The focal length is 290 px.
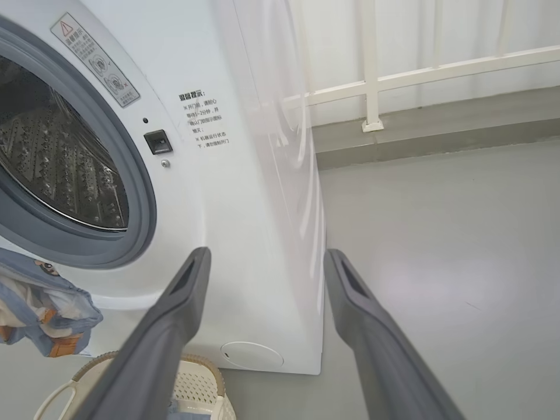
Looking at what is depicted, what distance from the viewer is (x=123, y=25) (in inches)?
7.46

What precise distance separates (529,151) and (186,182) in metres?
1.023

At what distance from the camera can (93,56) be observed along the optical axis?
0.221 m

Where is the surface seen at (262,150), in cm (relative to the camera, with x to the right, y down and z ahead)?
(-1.5, -5.3, 25.5)

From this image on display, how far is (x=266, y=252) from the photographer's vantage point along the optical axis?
12.14 inches

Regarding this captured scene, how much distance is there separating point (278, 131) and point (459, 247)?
1.840 ft

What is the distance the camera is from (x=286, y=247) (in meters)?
0.308

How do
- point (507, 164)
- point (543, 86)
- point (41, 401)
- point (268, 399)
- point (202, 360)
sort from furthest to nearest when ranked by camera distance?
point (543, 86) > point (507, 164) > point (41, 401) > point (268, 399) > point (202, 360)

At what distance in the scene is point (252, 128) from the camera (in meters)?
0.235

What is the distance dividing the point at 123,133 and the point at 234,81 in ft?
0.435

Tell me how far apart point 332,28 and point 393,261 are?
70.8 cm

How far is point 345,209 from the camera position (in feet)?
2.800

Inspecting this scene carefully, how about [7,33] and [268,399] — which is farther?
[268,399]

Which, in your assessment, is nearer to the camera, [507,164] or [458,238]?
[458,238]

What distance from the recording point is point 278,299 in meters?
0.358

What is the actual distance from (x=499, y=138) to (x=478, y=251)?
1.558ft

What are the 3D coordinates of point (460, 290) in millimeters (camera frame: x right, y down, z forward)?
(355, 158, 573)

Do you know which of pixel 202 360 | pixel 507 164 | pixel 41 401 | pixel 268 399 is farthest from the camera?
pixel 507 164

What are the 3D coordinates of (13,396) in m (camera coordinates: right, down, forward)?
(-0.605, 0.427, 0.567)

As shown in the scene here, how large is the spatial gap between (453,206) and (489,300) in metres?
0.291

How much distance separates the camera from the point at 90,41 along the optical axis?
21.4 centimetres

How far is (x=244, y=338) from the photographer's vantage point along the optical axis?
0.433m

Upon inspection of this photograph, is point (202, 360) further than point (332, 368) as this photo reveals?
No
